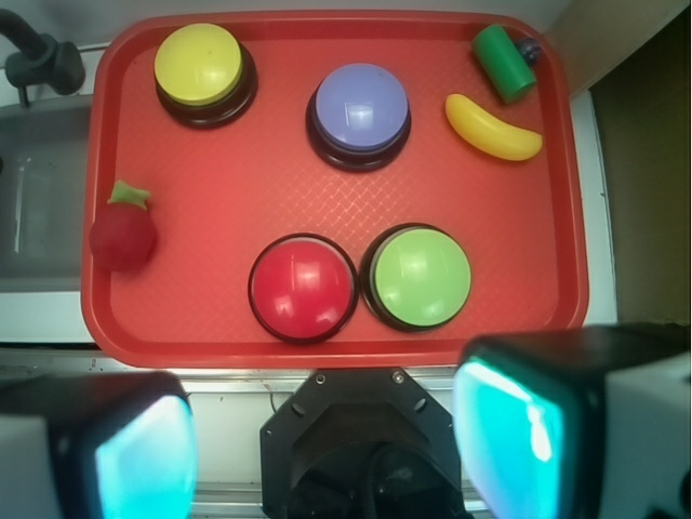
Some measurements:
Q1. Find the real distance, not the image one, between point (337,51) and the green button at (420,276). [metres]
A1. About 0.220 m apart.

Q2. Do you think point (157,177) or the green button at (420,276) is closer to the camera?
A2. The closer one is the green button at (420,276).

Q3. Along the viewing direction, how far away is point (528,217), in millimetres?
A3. It's roughly 310 mm from the lens.

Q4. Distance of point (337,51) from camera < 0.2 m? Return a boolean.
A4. false

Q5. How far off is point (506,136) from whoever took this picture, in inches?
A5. Roughly 11.7 in.

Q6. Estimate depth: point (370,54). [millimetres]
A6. Somewhere near 320 mm.

